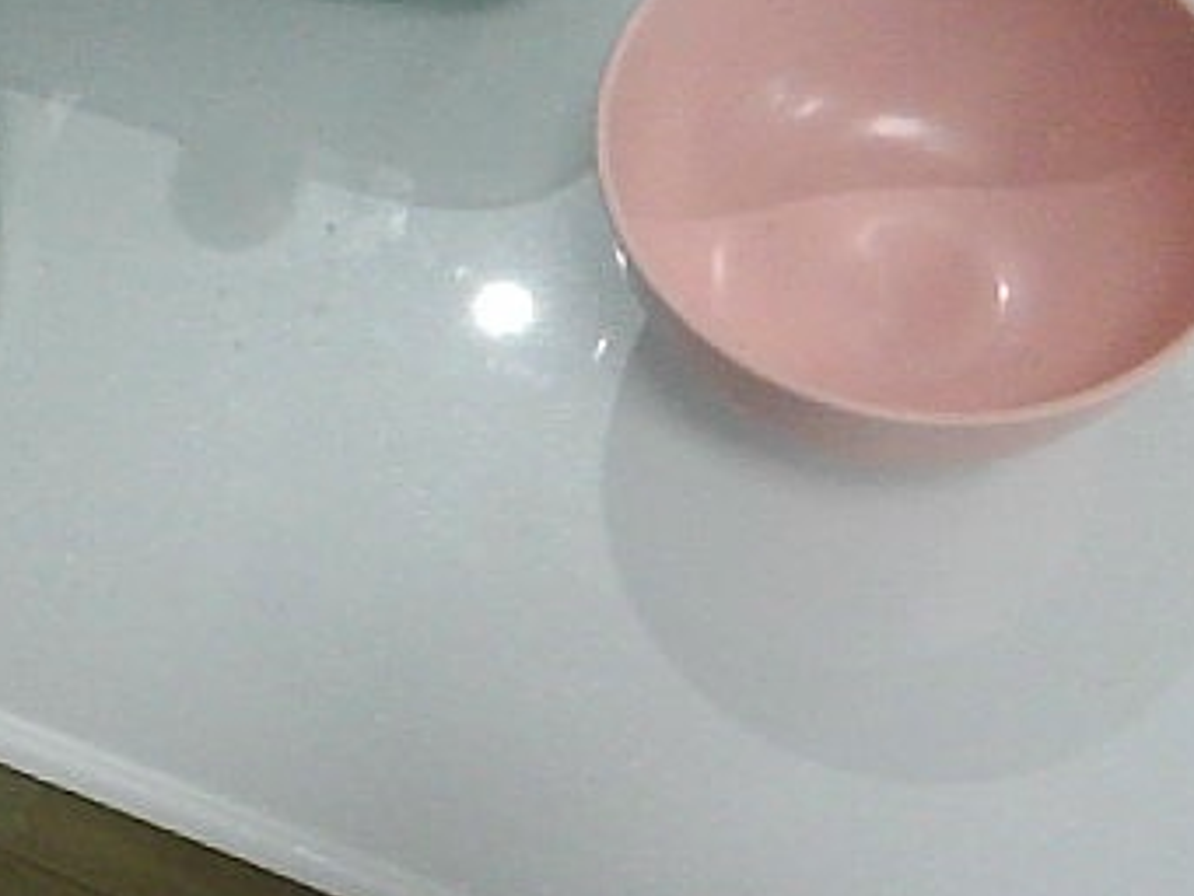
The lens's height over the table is 0.336 meters.
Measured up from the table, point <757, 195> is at 0.025 meters.
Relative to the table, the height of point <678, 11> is 0.058 meters.
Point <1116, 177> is 0.024 meters above the table.
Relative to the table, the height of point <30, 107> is 0.000 meters.
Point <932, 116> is 0.024 meters above the table.
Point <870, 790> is 0.000 meters above the table.
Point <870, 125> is 0.024 meters above the table.
